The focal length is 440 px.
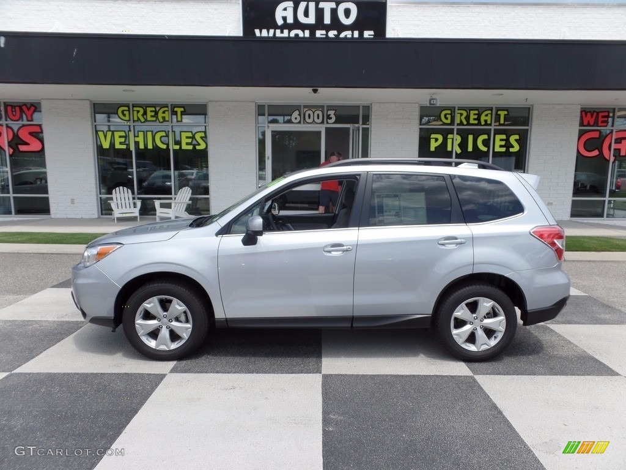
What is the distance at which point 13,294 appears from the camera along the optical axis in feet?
20.5

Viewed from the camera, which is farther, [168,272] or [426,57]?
[426,57]

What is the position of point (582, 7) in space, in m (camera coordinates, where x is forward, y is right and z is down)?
(12.31, 7.59, -6.42)

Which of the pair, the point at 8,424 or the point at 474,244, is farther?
the point at 474,244

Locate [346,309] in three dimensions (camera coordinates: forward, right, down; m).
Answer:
(3.98, 0.31, 0.68)

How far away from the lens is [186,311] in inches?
157

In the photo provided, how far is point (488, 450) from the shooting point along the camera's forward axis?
2836mm

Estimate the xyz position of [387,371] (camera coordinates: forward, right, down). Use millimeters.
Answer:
(3926, 668, 1228)

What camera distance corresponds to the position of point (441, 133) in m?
13.3

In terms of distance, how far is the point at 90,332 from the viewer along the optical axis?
4.82 meters

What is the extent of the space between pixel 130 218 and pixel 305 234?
36.1ft

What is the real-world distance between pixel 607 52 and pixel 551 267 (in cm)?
857

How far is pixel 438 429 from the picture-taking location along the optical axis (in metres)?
3.06

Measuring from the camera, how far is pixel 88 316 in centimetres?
405

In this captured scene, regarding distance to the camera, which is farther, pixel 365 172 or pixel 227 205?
pixel 227 205

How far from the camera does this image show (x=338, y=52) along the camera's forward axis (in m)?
9.87

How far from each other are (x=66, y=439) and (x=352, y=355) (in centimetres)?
245

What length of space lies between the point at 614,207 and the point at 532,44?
710cm

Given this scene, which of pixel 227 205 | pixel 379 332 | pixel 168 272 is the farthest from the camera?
pixel 227 205

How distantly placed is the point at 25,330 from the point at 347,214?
3.82 meters

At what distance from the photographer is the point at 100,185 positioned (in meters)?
13.4

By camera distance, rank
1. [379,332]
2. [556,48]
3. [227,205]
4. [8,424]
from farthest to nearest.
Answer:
1. [227,205]
2. [556,48]
3. [379,332]
4. [8,424]

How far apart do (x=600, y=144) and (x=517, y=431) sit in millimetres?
13381
